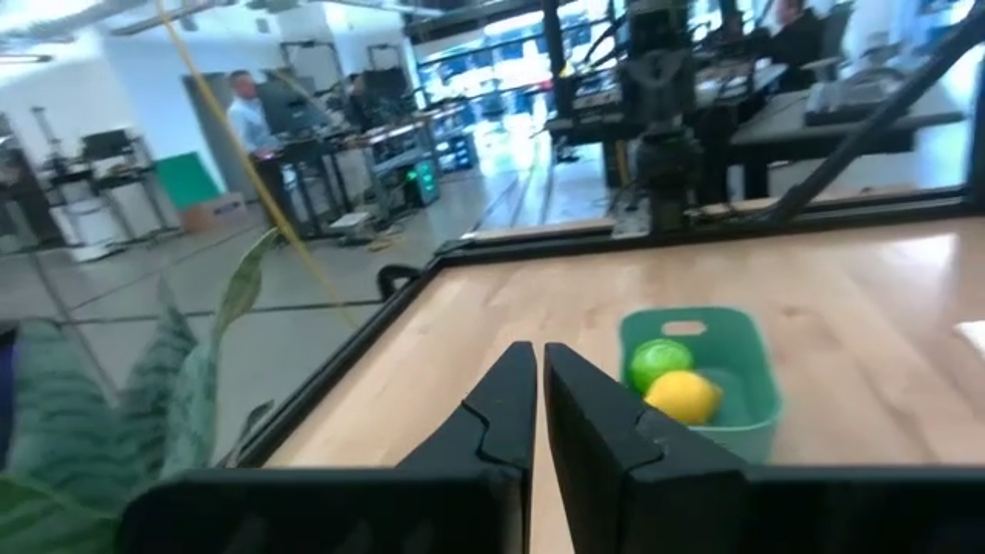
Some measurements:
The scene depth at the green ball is 39 cm.
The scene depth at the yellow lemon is 35 cm.
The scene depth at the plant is 18 cm.
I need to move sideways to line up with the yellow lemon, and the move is 12 cm right.
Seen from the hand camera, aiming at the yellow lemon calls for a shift down.
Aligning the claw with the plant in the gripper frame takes 16 cm left and 6 cm down.
